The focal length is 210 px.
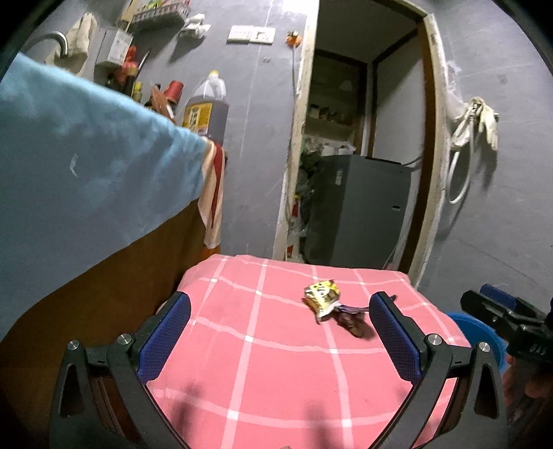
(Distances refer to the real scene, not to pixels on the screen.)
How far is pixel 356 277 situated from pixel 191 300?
34.8 centimetres

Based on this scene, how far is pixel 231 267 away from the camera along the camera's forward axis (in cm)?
37.8

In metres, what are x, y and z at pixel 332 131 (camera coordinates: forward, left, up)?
(1.872, -0.534, 1.004)

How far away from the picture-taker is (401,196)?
3.860 feet

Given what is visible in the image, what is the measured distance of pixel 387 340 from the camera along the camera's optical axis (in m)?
0.081

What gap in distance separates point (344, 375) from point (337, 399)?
0.114 ft

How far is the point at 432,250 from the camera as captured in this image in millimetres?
859

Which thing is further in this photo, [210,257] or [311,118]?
[311,118]

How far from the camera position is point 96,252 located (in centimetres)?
11.3

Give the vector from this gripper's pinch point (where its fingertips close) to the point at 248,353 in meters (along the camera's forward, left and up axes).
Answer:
(0.076, 0.033, -0.099)

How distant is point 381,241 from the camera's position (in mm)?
1236

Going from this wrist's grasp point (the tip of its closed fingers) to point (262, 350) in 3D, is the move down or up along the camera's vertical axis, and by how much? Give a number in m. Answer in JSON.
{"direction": "down", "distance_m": 0.100}

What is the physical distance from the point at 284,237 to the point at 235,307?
1.737ft

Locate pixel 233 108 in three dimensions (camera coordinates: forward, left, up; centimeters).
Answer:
(62.7, 15.4, 42.7)

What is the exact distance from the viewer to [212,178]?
0.461m

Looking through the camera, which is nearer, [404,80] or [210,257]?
[210,257]

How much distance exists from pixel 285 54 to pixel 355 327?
85.8cm

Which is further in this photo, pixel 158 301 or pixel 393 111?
pixel 393 111

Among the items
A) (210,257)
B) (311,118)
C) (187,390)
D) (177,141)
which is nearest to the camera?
(187,390)

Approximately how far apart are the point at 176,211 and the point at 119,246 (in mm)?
146

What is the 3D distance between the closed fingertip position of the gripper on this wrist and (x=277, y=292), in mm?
222

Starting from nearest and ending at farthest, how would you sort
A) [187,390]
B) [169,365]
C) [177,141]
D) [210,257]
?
[187,390] < [169,365] < [177,141] < [210,257]

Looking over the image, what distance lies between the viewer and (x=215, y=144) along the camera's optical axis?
44.7 centimetres

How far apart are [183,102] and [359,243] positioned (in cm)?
116.4

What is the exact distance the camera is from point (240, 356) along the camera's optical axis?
20.0 centimetres

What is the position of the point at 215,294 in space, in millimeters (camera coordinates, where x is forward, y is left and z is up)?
(284, 88, -87)

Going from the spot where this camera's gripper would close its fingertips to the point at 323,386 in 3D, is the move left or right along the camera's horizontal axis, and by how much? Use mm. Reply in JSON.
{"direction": "right", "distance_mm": 48}
